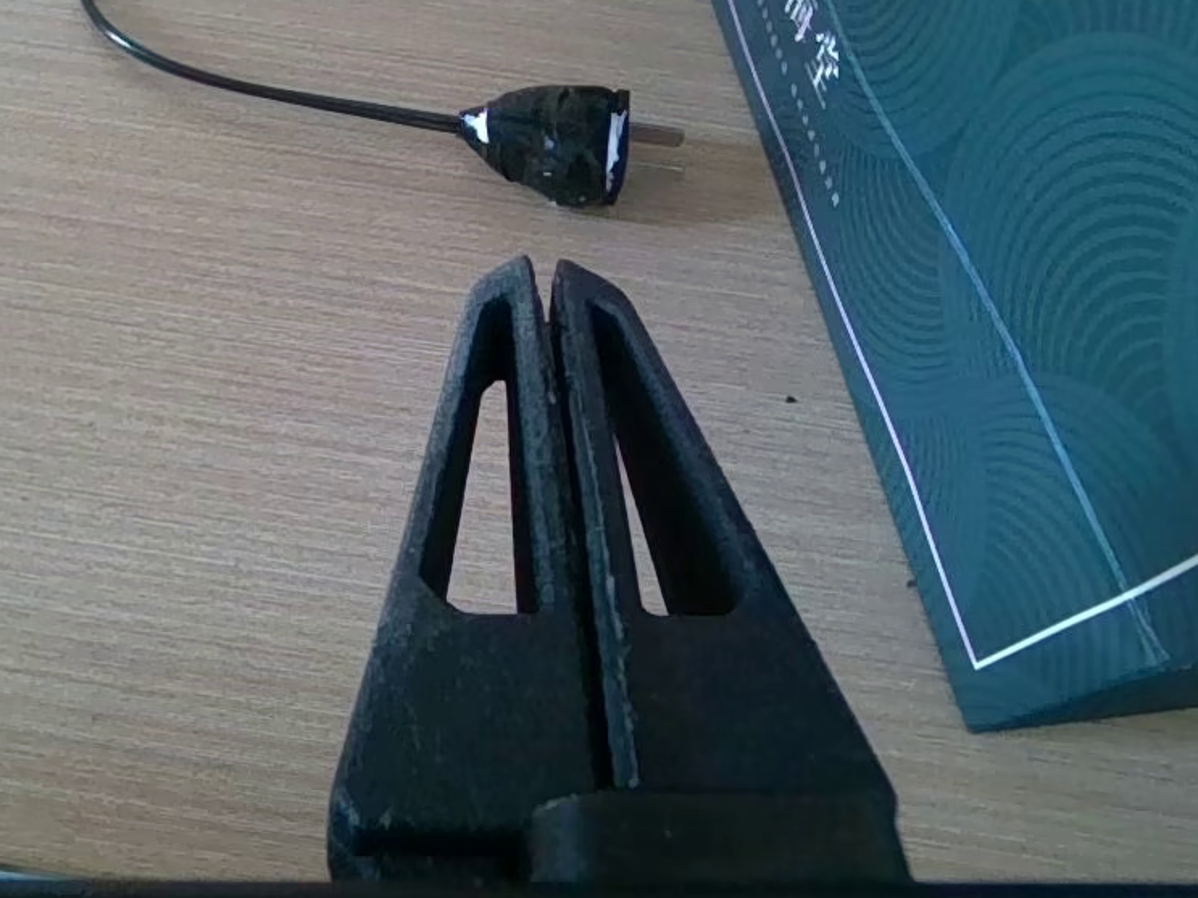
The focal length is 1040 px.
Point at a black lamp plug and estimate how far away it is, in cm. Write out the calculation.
Location: (550, 131)
Opposite edges: (471, 146), (629, 146)
Span in the image = 629 - 471 = 158 px
Actual span ≈ 3.8 cm
Distance = focal length · actual span / span in the image = 1040 · 3.8 / 158 = 25.0 cm
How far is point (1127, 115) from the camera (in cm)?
15.2
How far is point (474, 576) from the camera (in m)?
0.219
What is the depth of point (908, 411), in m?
0.220
